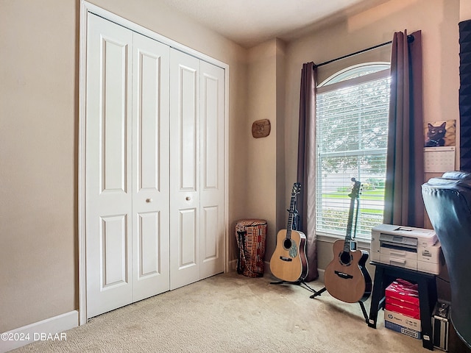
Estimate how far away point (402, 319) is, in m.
1.924
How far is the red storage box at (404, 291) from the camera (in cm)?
197.9
